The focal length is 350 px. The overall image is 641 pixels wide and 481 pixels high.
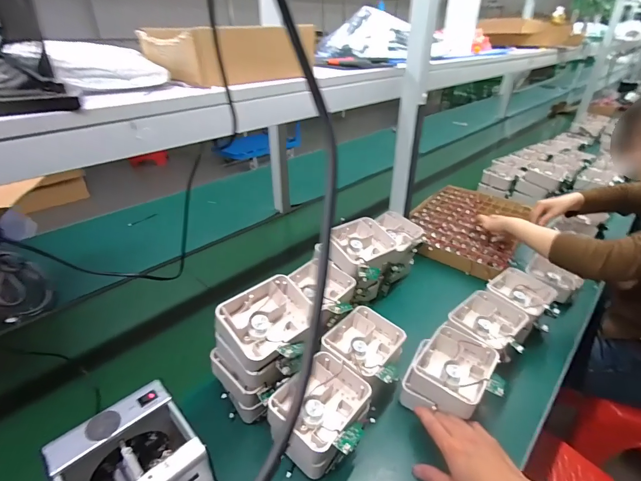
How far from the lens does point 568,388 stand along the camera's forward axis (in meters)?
0.91

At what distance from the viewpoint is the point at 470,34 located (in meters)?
0.93

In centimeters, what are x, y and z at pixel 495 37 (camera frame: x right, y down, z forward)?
(65.0, -75.4, 130.5)

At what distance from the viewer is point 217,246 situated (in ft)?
3.44

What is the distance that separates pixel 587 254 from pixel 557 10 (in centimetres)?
209.3

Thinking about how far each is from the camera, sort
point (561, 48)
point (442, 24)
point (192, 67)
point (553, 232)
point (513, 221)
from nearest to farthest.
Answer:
1. point (192, 67)
2. point (553, 232)
3. point (513, 221)
4. point (442, 24)
5. point (561, 48)

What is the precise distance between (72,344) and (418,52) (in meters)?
0.93

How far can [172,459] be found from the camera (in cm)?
35.3

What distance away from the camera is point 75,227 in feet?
3.30

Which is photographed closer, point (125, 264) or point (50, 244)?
point (50, 244)

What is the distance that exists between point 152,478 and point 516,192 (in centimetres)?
124.8

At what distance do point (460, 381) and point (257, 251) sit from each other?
0.74 meters

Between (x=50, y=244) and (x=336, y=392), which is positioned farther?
(x=50, y=244)

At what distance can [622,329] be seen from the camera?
0.86m

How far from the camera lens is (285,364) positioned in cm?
50.3

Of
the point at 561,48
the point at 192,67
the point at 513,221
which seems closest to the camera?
the point at 192,67

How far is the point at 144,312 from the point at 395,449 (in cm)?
62.7

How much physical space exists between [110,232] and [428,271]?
36.95 inches

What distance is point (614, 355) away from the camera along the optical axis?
0.86 m

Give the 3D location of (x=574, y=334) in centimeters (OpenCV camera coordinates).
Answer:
(50.7, 18.9, 70.2)

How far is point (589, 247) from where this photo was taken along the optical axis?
0.67 m

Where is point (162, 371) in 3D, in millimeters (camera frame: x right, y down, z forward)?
(-301, 250, 662)
